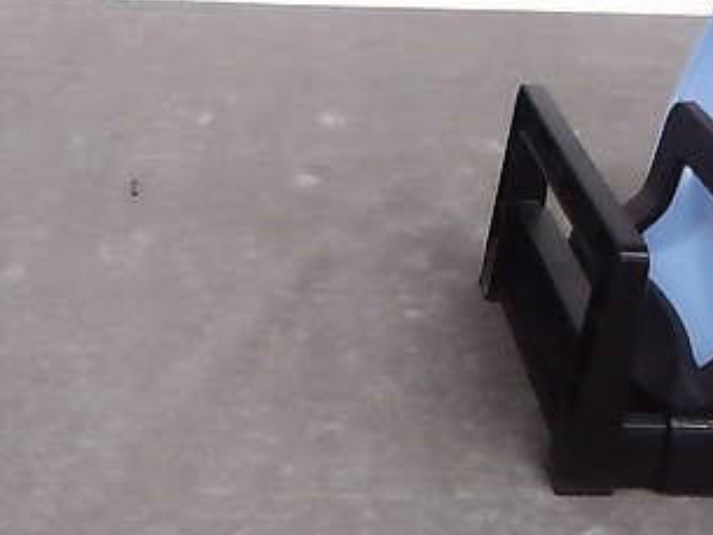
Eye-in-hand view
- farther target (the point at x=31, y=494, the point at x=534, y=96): The point at x=534, y=96
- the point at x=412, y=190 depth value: 48 cm
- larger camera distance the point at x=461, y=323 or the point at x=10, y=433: The point at x=461, y=323
